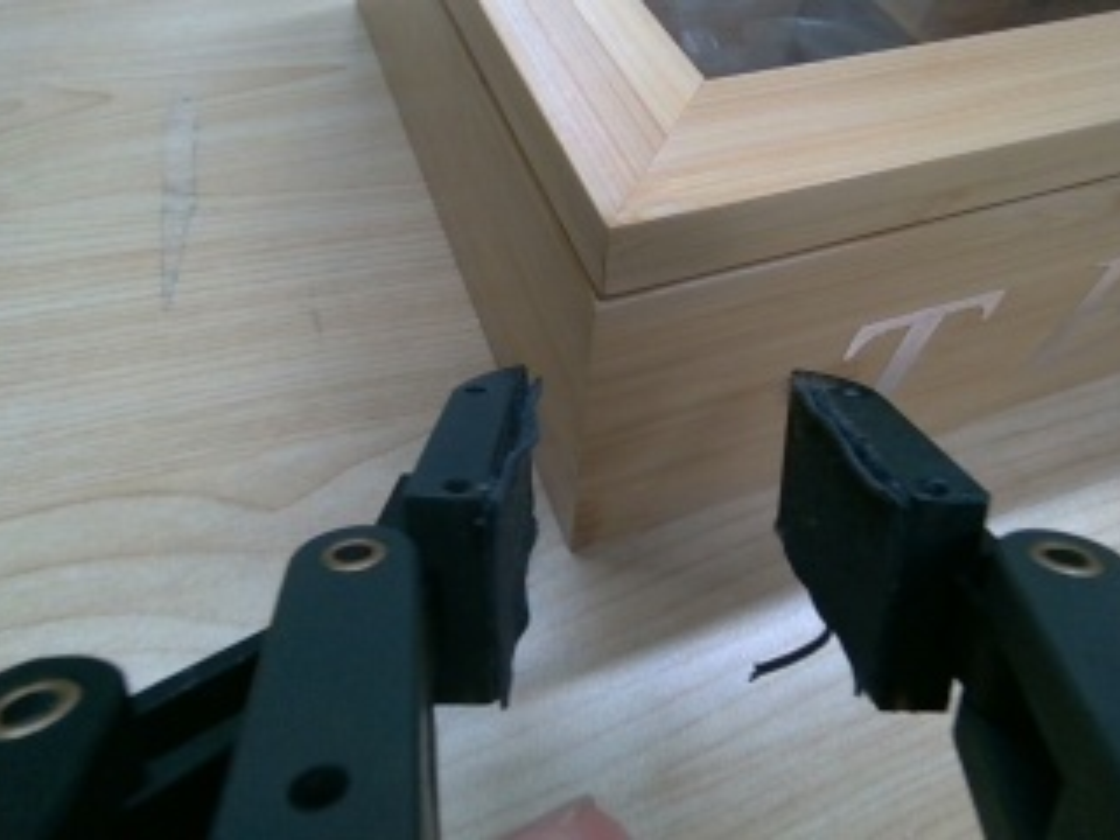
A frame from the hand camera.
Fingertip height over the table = 4.7 centimeters.
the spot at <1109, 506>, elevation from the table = 0.0 centimeters.
